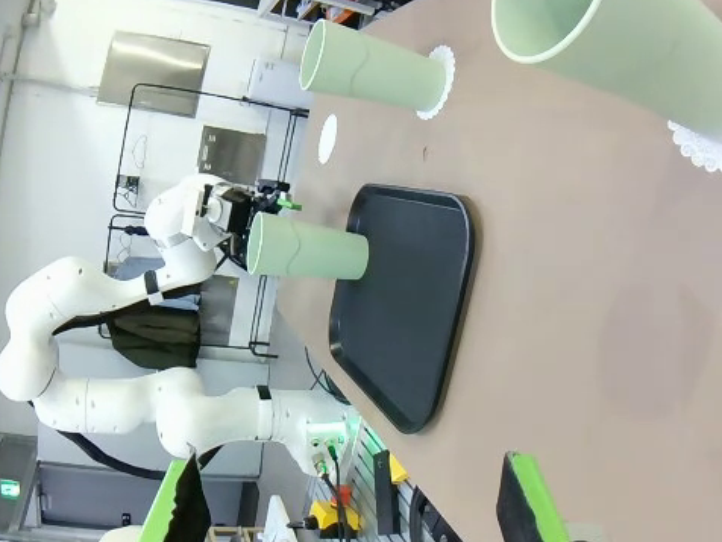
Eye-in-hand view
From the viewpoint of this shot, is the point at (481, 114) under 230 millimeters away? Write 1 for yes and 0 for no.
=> 0
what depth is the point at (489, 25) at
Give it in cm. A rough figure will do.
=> around 55 centimeters
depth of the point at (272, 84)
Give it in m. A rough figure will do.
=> around 4.14 meters
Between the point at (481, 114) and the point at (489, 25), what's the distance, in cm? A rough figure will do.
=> around 11 centimeters
